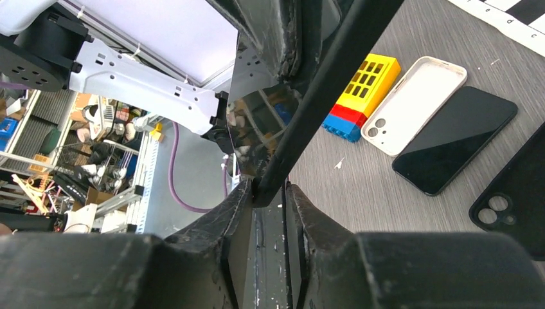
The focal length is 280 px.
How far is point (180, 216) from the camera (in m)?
0.667
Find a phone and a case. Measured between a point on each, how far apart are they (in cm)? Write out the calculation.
Phone: pixel (475, 112), depth ≈ 34.7 cm
Case: pixel (434, 77), depth ≈ 39.8 cm
Gap across the image ≈ 6.3 cm
Depth gap = 39.8 - 34.7 = 5.1 cm
Straight-line distance = sqrt(gap across the image^2 + depth gap^2) = sqrt(6.3^2 + 5.1^2) = 8.1 cm
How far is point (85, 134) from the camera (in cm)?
268.4
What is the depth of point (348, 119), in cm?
43.6
